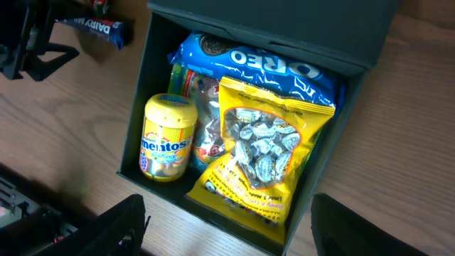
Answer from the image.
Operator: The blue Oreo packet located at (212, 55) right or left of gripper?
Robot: Left
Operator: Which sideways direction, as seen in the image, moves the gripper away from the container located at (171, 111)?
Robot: Right
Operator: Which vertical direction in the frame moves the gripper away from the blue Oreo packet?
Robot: Down
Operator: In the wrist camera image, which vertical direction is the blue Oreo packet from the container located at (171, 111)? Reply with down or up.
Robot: Up
